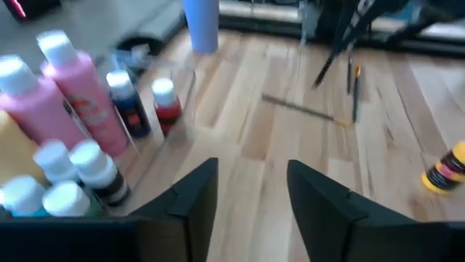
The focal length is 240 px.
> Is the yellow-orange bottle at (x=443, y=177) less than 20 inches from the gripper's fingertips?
Yes.
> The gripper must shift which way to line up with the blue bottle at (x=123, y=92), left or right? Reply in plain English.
I'd say left.
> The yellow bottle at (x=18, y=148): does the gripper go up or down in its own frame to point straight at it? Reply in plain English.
Go down.
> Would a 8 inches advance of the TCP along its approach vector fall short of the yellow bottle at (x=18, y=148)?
No.
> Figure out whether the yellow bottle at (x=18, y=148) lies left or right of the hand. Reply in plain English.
Left, judging by the image.
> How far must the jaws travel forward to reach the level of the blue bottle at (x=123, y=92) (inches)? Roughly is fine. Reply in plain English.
Approx. 8 inches.
